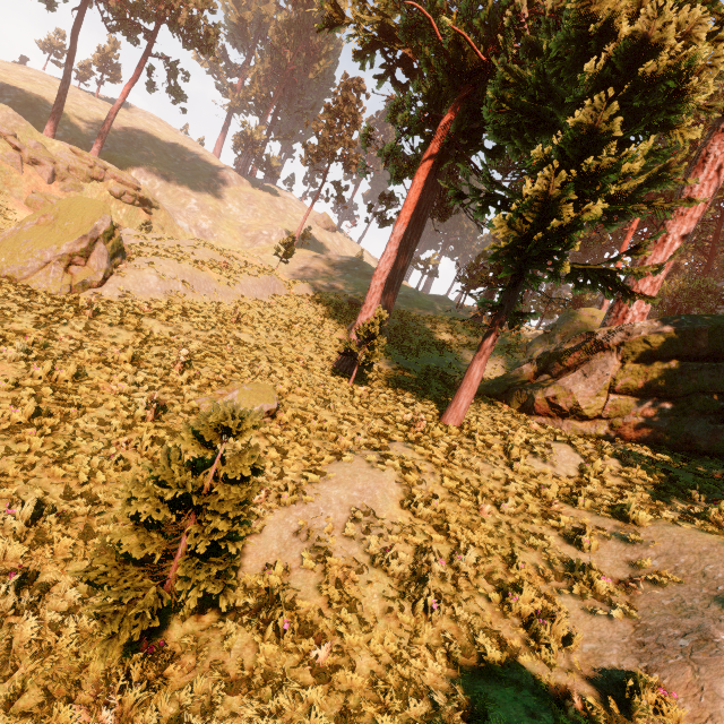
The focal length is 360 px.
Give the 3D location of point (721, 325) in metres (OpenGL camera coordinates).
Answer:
(12.85, 1.32, -12.95)

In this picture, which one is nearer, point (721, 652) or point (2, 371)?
point (721, 652)

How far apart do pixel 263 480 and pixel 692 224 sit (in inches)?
778

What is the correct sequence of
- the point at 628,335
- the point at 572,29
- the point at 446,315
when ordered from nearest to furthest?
the point at 572,29 < the point at 628,335 < the point at 446,315

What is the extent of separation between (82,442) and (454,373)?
64.2 feet

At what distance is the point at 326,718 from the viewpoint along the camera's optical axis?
14.2 ft

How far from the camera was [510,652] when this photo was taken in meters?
5.32

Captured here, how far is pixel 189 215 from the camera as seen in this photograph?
49.9m

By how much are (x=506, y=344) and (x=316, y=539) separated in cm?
2776

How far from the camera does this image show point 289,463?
9.00m

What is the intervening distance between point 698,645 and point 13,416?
39.8 ft

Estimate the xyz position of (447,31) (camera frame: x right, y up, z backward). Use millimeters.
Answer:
(3495, 13540, -14812)

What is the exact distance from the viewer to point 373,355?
15031 mm

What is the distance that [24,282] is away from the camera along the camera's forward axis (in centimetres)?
1540

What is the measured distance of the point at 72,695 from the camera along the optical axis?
4.15m

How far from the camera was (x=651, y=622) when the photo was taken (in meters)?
5.54

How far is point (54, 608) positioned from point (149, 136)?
77.6 metres

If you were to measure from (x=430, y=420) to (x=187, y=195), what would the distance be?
5540 cm

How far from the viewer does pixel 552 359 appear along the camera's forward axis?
1648 centimetres

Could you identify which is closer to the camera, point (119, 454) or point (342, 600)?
point (342, 600)

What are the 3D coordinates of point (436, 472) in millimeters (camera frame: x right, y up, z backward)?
(1905, -2835, -9305)

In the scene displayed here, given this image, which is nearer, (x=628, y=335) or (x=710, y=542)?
(x=710, y=542)

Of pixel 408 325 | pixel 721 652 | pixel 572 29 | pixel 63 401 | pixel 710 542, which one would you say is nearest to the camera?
pixel 721 652
